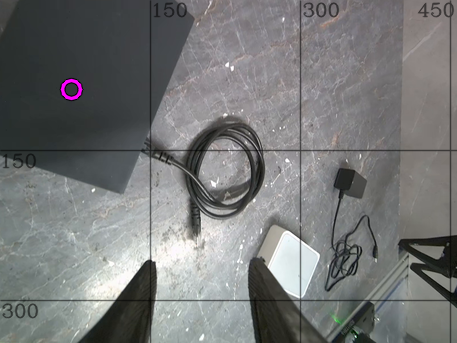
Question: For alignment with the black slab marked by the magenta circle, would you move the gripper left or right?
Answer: left

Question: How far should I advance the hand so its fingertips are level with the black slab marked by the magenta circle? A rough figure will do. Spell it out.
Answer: eight centimetres

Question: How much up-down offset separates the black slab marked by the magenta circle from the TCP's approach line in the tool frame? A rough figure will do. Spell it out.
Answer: seven centimetres up

